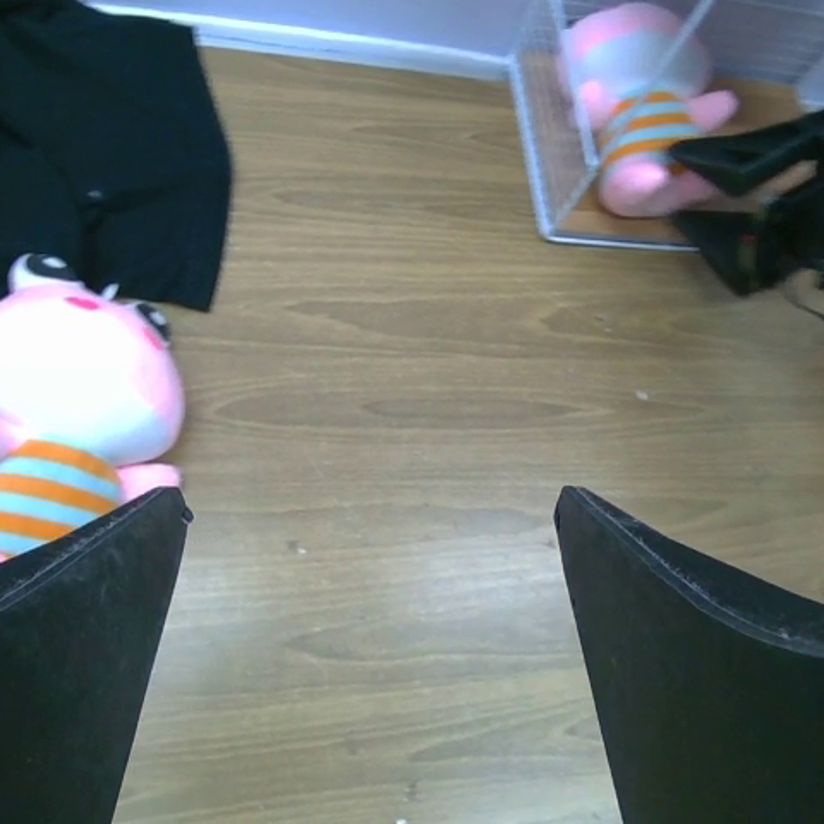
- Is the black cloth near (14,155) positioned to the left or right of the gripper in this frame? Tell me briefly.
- Should be left.
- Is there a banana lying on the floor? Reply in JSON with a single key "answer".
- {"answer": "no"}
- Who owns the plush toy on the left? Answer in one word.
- Unknown
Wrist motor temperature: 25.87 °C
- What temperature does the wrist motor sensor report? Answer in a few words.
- 25.87 °C
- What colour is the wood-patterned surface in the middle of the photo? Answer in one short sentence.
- The wood-patterned surface is brown.
